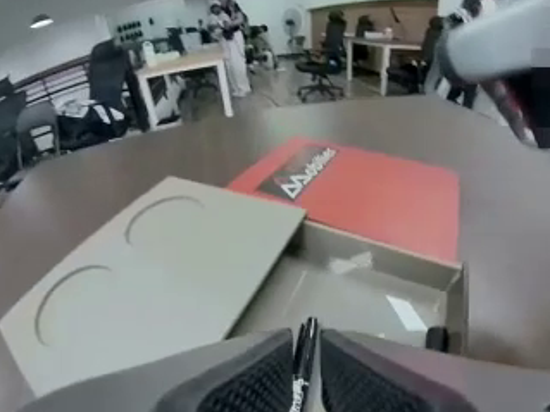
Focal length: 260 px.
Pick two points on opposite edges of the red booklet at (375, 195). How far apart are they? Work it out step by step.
Physical size ≈ 24.9 cm
Opposite edges: (257, 163), (457, 218)
Apparent size = √((457 − 257)² + (218 − 163)²) = 207 px
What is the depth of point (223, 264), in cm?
19.3
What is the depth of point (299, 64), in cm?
323.2
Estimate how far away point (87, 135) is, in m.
1.624
